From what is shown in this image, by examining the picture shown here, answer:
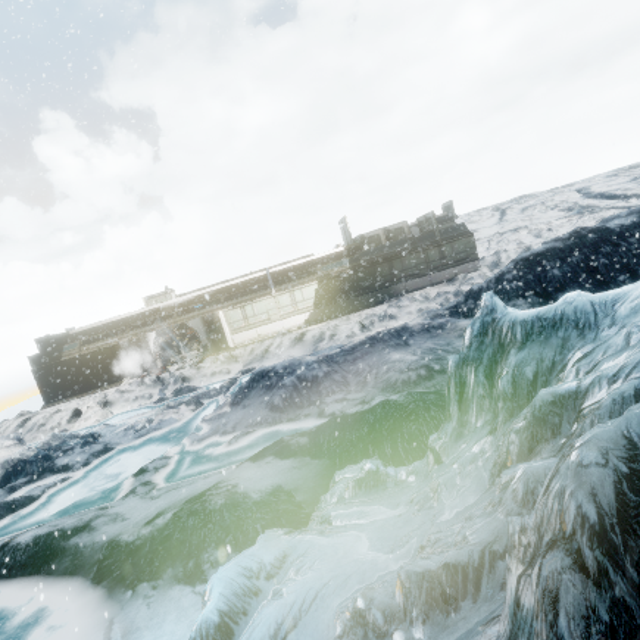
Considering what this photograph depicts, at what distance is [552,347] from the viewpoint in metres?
5.54

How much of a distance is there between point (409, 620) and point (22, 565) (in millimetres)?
9754

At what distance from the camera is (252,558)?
649cm

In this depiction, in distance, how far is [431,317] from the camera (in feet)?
71.6

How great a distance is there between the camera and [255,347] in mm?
30946

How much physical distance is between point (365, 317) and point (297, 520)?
22589 millimetres

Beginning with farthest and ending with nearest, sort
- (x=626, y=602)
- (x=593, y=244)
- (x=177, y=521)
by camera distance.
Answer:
(x=593, y=244)
(x=177, y=521)
(x=626, y=602)

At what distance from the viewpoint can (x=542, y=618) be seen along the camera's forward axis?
7.28ft

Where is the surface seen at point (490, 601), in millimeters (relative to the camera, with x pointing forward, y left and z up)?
(3701, -1367, -2273)

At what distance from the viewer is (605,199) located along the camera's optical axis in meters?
48.2

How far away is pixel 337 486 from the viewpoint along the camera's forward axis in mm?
8415

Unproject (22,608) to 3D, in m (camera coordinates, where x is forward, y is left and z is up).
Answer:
(8.43, 5.93, -5.75)

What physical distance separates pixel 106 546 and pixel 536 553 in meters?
9.46

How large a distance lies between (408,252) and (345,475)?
26968 millimetres

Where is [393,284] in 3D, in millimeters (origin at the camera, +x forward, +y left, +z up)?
(33820, -5002, 2298)

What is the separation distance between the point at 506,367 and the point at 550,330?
626 mm

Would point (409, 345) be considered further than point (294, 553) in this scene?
Yes

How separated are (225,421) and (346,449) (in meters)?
7.91

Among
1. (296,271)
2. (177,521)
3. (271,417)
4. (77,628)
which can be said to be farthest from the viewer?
(296,271)

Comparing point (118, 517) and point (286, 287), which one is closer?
point (118, 517)

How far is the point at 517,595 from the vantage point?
8.62 ft

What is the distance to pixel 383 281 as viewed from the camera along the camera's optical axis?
111ft

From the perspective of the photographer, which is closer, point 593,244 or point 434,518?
point 434,518
